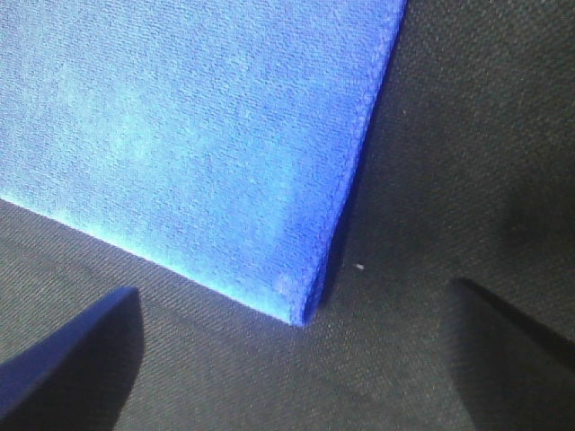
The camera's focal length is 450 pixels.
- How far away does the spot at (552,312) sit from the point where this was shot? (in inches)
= 5.6
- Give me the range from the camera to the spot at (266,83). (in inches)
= 6.3
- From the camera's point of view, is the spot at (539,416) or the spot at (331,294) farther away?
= spot at (331,294)
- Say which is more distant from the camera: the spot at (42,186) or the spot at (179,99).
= spot at (42,186)
